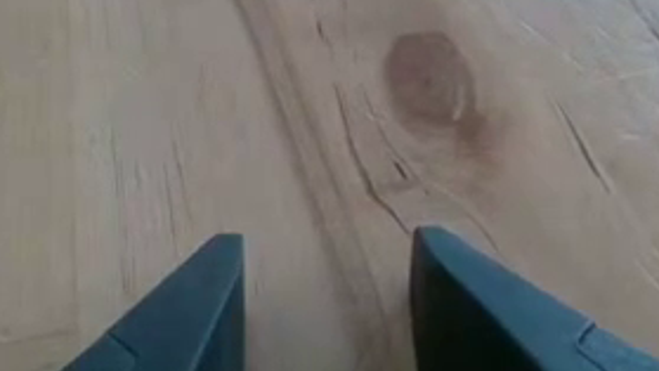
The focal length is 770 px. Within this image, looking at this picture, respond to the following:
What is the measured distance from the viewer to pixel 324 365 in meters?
0.110

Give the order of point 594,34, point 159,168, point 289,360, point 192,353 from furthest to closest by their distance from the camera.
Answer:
1. point 594,34
2. point 159,168
3. point 289,360
4. point 192,353

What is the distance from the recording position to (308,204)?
5.08 inches

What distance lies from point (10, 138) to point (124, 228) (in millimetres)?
31

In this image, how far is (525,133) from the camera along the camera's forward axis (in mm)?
140

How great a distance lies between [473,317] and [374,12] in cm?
9.5

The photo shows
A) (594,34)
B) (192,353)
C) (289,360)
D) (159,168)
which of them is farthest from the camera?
(594,34)

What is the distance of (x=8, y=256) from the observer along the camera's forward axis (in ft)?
0.392

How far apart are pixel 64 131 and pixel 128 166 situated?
16 millimetres

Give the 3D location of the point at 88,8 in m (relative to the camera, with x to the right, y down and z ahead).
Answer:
(-0.053, -0.039, 0.162)

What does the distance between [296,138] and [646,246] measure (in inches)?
2.32

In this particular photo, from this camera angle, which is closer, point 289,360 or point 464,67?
point 289,360

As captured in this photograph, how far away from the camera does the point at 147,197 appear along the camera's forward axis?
0.128 metres

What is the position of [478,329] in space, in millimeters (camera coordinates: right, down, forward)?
(15, 14, 79)

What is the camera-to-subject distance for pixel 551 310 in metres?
0.080

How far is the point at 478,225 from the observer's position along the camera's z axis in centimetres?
12.7

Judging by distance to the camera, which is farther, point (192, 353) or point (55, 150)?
point (55, 150)

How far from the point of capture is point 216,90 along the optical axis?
0.144 metres

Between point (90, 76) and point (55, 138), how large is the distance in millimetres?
17

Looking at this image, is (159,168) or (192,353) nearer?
(192,353)

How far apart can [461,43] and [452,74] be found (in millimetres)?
10

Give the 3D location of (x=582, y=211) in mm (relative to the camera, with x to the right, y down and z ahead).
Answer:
(40, 4, 129)

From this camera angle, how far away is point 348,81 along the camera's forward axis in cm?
14.7
